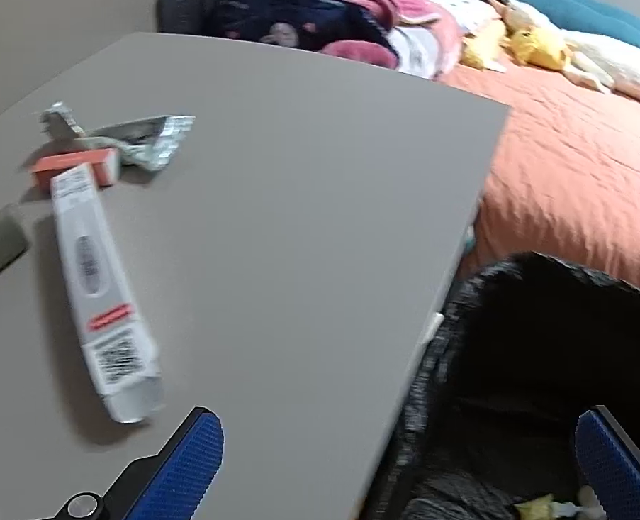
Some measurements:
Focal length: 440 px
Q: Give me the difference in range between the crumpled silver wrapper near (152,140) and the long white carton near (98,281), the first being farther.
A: Around 0.101 metres
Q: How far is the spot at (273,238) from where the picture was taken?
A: Around 0.241 metres
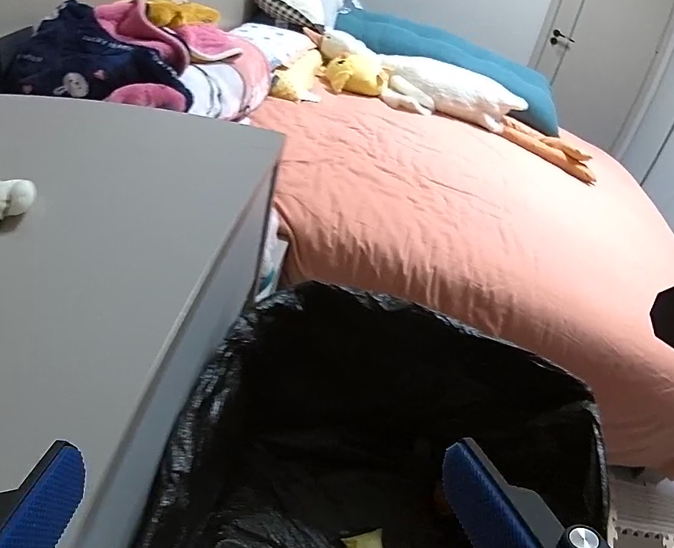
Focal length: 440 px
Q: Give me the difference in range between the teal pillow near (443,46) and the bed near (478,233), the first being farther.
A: Around 0.714 metres
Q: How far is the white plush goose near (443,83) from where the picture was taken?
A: Around 1.445 metres
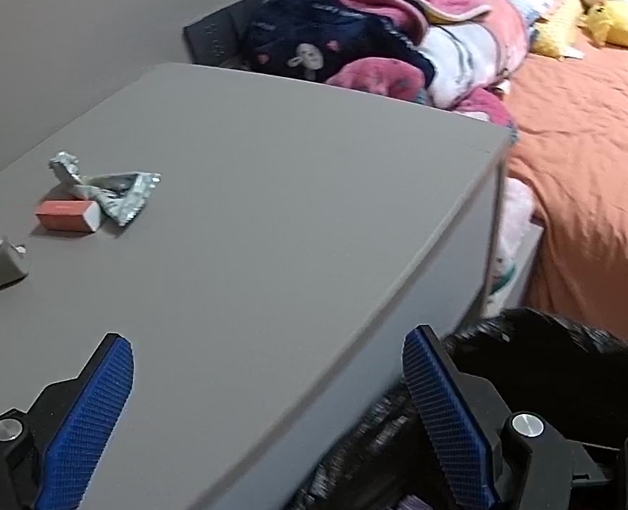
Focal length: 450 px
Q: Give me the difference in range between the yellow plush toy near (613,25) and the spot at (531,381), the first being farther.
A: Around 0.621 metres
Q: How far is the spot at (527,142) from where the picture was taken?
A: Around 0.743 metres
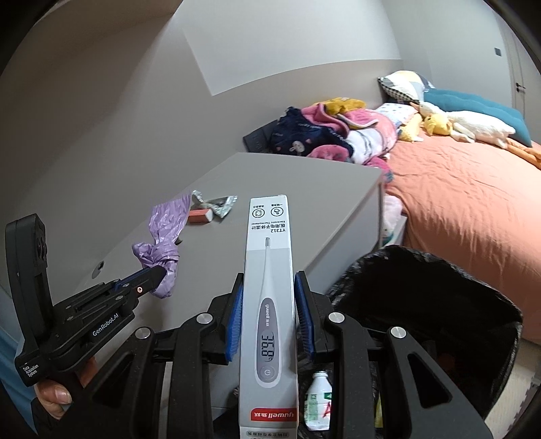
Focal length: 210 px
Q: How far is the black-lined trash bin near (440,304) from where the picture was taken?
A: Around 0.261 metres
